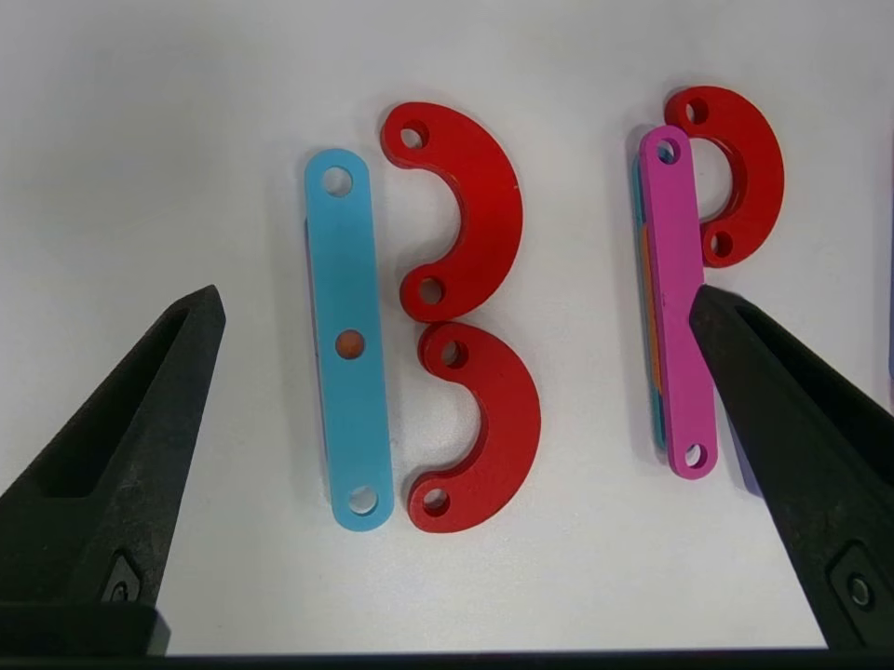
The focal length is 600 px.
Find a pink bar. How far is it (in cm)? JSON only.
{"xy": [667, 178], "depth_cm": 21.6}
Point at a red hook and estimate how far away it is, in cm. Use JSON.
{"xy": [455, 152], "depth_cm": 19.9}
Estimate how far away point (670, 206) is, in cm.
21.6
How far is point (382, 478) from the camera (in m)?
0.193
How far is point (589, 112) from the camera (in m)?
0.219
